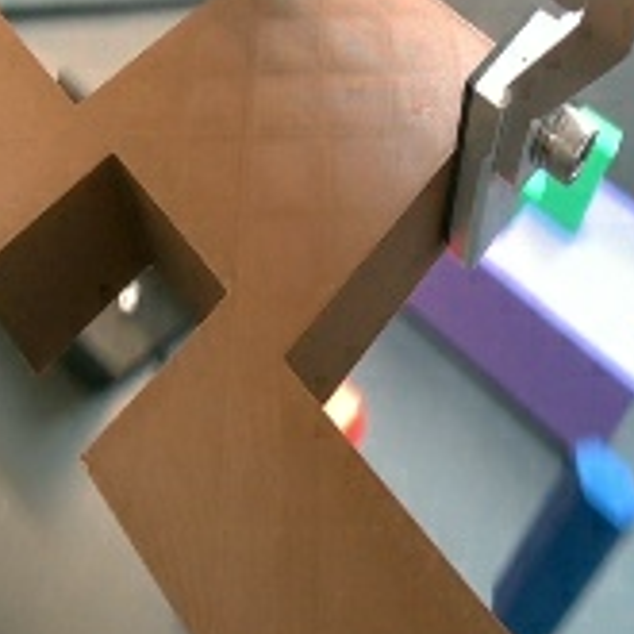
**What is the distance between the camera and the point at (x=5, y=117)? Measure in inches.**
5.0 inches

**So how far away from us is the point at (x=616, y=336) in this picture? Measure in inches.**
13.6 inches

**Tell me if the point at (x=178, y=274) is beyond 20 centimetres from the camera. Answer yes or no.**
No

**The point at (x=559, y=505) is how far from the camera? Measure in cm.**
18.5 centimetres

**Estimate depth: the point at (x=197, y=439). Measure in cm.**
10.0 centimetres

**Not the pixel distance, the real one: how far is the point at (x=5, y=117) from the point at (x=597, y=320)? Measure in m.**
0.322 metres

